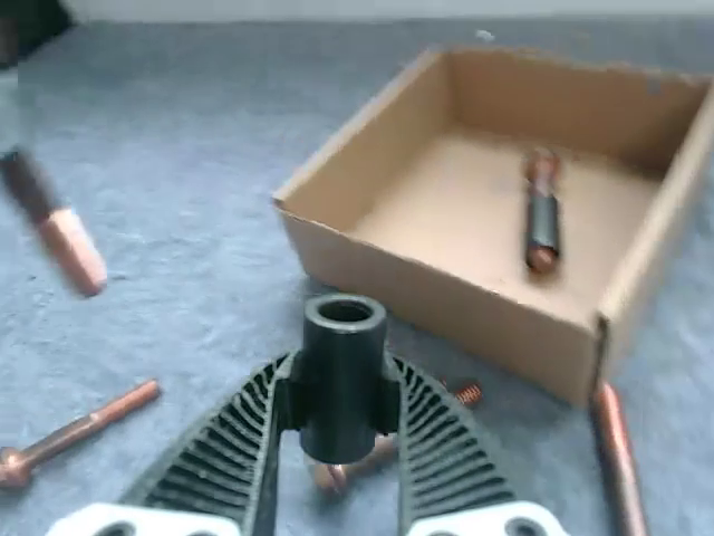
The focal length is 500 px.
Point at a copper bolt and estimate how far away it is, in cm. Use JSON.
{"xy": [610, 427], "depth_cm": 18.5}
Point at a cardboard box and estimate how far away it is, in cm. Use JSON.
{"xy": [403, 214], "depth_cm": 28.6}
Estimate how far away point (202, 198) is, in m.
0.341
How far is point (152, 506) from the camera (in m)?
0.076
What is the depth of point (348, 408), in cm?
11.1
